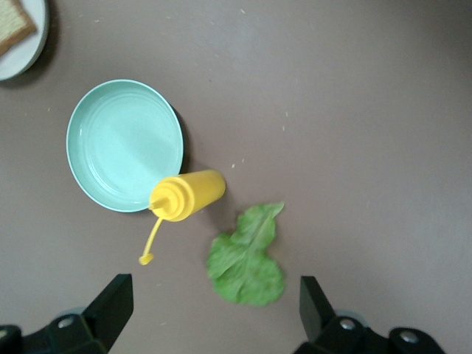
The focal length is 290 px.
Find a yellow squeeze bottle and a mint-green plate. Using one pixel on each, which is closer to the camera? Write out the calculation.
Yellow squeeze bottle: at (179, 195), depth ≈ 28.2 cm
Mint-green plate: at (125, 141), depth ≈ 44.7 cm
Compare the depths: 28.2 < 44.7
Closer to the camera: yellow squeeze bottle
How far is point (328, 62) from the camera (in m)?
0.38
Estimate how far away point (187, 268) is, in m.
0.45
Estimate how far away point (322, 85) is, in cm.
38.2
